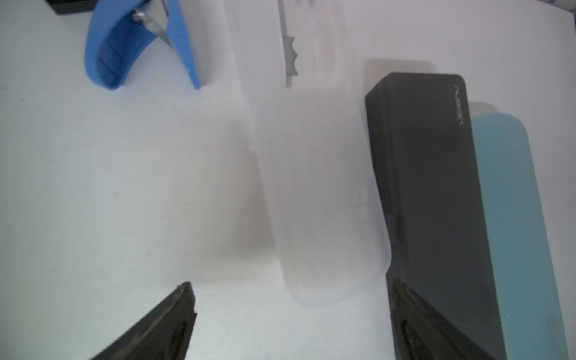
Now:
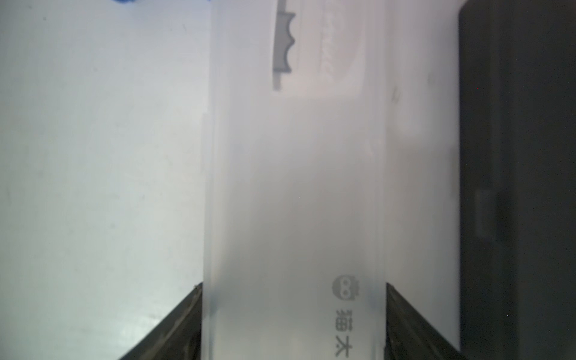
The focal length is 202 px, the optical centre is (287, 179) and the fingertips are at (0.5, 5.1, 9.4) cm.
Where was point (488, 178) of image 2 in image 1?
[390, 207]
